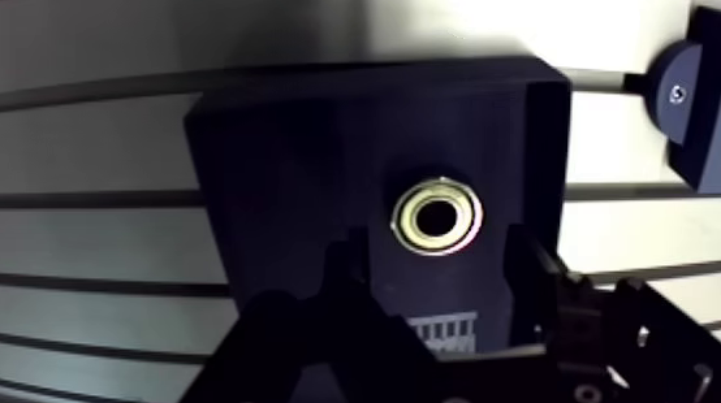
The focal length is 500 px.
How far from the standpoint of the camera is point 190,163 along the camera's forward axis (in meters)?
0.192

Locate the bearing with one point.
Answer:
(437, 216)

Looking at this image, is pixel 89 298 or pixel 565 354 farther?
pixel 89 298

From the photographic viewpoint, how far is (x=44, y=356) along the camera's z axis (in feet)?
0.836

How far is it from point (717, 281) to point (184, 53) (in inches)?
11.74

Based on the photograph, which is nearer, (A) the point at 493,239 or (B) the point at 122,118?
(B) the point at 122,118

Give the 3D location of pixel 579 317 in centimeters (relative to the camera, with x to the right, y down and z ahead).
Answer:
(5.2, 2.8, 10.9)

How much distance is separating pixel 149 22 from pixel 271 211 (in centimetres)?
8.6

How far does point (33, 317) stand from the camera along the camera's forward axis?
23.8 cm

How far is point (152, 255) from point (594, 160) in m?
0.200

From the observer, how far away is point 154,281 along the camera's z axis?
0.229 meters

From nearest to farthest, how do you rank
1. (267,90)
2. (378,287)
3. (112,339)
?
1. (267,90)
2. (378,287)
3. (112,339)

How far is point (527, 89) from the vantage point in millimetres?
170

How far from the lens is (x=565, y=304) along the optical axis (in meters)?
0.117

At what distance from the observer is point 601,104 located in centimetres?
18.3

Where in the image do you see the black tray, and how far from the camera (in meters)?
(284, 165), 0.182 meters

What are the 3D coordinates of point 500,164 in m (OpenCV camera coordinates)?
(0.054, -0.014, 0.187)

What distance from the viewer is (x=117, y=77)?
17.2cm

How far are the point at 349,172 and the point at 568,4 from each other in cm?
10.4
